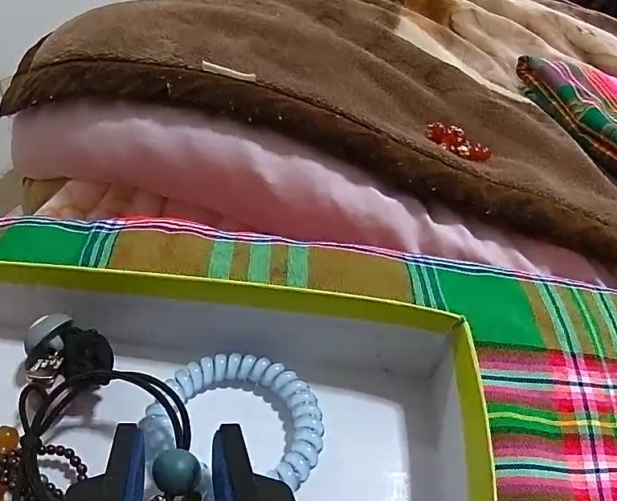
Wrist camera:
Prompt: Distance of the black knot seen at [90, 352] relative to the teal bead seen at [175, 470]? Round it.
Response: 5 centimeters

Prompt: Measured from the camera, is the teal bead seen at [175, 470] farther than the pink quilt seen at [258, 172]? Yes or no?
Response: No

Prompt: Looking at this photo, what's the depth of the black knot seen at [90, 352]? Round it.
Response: 14 centimeters

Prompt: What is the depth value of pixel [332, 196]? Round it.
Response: 31 centimeters

